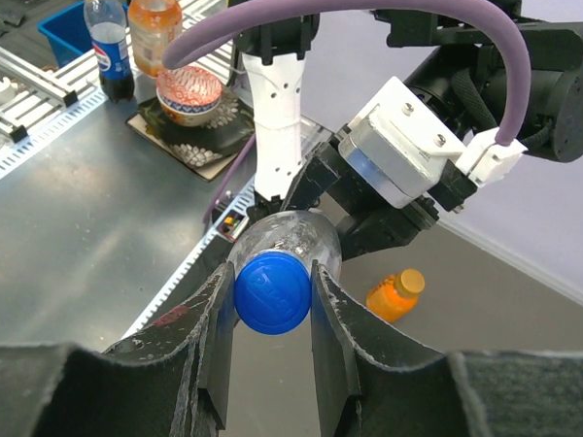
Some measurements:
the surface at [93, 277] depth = 58 cm
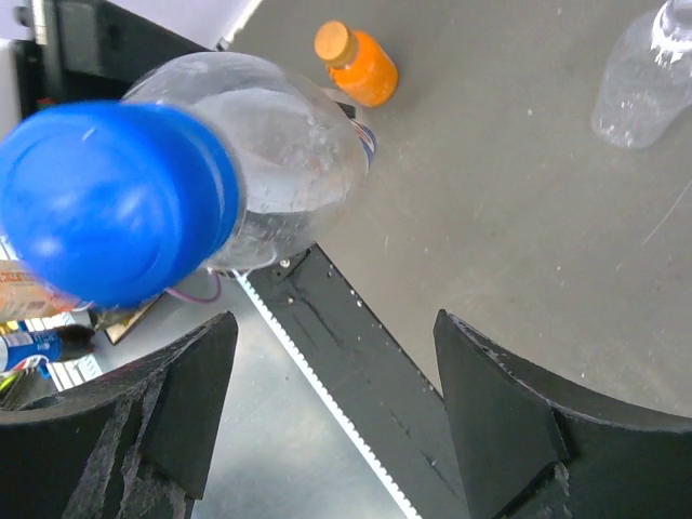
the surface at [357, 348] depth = 53 cm
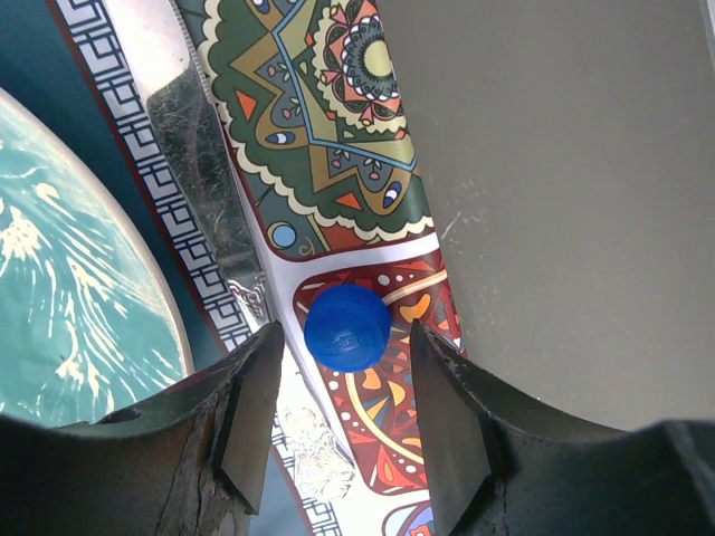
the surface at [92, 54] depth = 13 cm
